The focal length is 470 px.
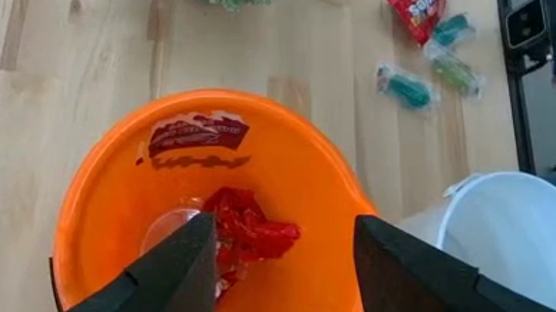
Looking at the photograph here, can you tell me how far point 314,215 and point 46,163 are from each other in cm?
20.4

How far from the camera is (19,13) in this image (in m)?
0.36

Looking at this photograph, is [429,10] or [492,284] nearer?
[492,284]

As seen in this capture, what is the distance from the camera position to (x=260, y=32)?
431 mm

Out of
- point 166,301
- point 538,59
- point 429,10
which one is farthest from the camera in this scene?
point 538,59

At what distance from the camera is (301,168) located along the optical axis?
29.0 cm

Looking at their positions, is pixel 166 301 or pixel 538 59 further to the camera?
pixel 538 59

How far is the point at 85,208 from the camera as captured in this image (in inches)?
8.78

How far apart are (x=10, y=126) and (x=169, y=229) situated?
0.14 meters

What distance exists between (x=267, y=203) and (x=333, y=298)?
0.09 m

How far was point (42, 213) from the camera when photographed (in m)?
0.33

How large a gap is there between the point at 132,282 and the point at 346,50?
41.6 cm

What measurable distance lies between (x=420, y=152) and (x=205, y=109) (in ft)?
0.88

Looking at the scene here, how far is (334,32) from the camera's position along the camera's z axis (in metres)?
0.46

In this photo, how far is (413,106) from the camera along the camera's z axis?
1.534ft

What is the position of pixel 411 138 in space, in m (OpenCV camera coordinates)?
(0.128, -0.017, 0.458)

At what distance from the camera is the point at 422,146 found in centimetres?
46.0

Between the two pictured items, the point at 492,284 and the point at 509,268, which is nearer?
the point at 492,284

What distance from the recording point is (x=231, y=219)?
331mm

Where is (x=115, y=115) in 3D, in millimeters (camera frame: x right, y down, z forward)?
(-132, -33, 366)

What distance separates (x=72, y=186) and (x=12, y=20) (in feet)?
0.71

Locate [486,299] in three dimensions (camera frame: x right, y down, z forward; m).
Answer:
(0.030, 0.021, 0.069)

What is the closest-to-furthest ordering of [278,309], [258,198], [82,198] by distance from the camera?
[82,198], [278,309], [258,198]
